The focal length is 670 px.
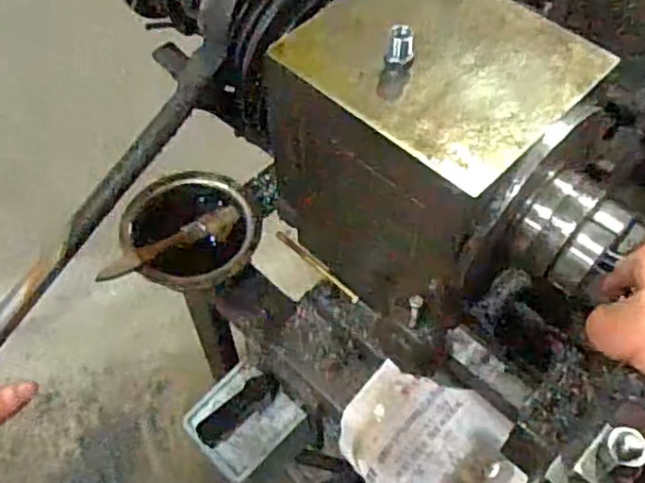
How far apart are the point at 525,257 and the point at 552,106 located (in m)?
0.10

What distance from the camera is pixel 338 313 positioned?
0.66 metres

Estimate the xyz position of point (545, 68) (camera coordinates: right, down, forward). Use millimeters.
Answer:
(140, -109, 421)

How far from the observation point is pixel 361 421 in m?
0.61

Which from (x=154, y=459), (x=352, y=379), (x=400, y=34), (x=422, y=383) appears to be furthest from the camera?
(x=154, y=459)

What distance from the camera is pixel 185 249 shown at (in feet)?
2.16

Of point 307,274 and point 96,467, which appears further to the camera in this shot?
point 96,467

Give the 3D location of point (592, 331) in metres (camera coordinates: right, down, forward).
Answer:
(0.151, 0.050, 0.374)

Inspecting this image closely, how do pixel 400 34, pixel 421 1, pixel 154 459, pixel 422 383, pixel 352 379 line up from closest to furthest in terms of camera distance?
1. pixel 400 34
2. pixel 421 1
3. pixel 422 383
4. pixel 352 379
5. pixel 154 459

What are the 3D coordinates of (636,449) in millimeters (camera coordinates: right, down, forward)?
(155, 103, 330)

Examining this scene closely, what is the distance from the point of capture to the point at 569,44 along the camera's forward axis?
433 millimetres

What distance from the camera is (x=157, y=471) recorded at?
1.29 m

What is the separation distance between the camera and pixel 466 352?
0.51 metres

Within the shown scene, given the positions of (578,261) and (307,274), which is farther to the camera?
(307,274)

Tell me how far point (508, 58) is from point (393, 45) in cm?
7.6

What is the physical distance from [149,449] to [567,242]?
1.09 metres

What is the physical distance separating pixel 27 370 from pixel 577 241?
1203 millimetres

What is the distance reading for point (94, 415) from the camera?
54.82 inches

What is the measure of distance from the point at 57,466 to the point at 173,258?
92.5cm

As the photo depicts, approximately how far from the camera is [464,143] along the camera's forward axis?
39.1 cm

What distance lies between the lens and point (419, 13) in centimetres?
44.5

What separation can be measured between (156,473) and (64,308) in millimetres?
384

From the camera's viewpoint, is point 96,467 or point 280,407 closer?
point 280,407
